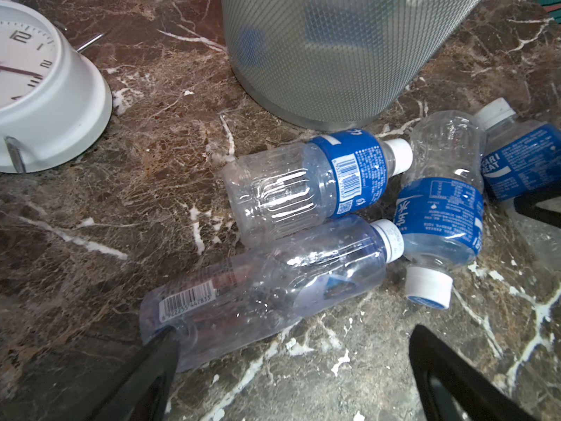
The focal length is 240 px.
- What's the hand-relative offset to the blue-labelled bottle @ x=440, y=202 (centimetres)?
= 11.4 right, 0.8 up and 9.7 forward
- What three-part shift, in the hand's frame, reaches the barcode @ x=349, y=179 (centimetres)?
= 4.3 right, 2.5 up and 9.8 forward
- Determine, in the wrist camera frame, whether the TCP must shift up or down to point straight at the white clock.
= up
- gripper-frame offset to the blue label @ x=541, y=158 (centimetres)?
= 22.1 right, 2.7 up and 13.7 forward
